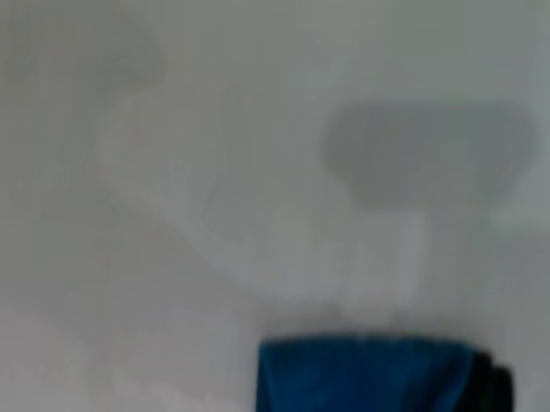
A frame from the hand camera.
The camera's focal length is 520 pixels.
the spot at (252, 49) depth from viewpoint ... 26.0 cm
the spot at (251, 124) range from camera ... 26.0 cm
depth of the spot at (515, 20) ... 25.7 cm
